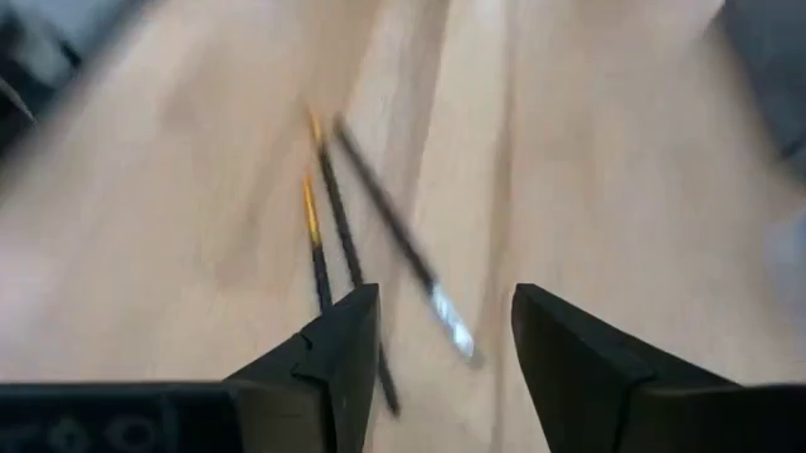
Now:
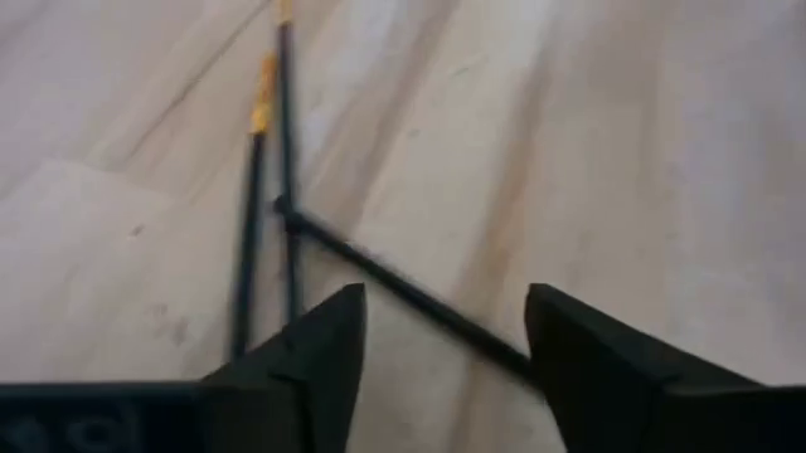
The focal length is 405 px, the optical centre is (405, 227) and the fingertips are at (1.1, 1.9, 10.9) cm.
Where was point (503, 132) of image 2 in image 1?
[488, 193]
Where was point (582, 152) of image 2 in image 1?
[548, 198]
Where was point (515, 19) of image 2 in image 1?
[480, 95]
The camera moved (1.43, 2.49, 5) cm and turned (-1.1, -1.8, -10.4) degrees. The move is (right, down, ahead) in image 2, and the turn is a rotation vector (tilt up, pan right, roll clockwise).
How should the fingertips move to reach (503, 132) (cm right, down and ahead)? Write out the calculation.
In image 1: (488, 193)
Lens distortion: small
With the camera's turn undone = (488, 193) rotated by (1.1, 1.8, 10.4) degrees = (507, 202)
Disparity in y = 202 − 132 = 70 px
Pixels from centre = 202 − 227 = -25 px
Depth = (focal length × move down − pixels from centre × move ahead) ÷ disparity = (405 × 2.49 − (-25) × 5) ÷ 70 = (1008.45 − (-125)) ÷ 70 = 1133.45 ÷ 70 = 16.2 cm
Right of the camera = (x − centre x) × depth ÷ focal length = (503 − 405) × 16.2 ÷ 405 = 3.9 cm
Down from the camera = (y − centre y) × depth ÷ focal length = (132 − 227) × 16.2 ÷ 405 = -3.8 cm
Offset = (right, down, depth) − fingertips = (3.9, -3.8, 16.2) − (1.1, 1.9, 10.9) = (2.8, -5.7, 5.3) cm
Between the fingers? no
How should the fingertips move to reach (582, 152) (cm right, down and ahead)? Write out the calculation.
In image 1: (548, 198)
Lens distortion: small
With the camera's turn undone = (548, 198) rotated by (1.1, 1.8, 10.4) degrees = (566, 218)
Disparity in y = 218 − 152 = 66 px
Pixels from centre = 218 − 227 = -9 px
Depth = (focal length × move down − pixels from centre × move ahead) ÷ disparity = (405 × 2.49 − (-9) × 5) ÷ 66 = (1008.45 − (-45)) ÷ 66 = 1053.45 ÷ 66 = 16.0 cm
Right of the camera = (x − centre x) × depth ÷ focal length = (582 − 405) × 16.0 ÷ 405 = 7.0 cm
Down from the camera = (y − centre y) × depth ÷ focal length = (152 − 227) × 16.0 ÷ 405 = -3.0 cm
Offset = (right, down, depth) − fingertips = (7.0, -3.0, 16.0) − (1.1, 1.9, 10.9) = (5.9, -4.9, 5.1) cm
Between the fingers? no
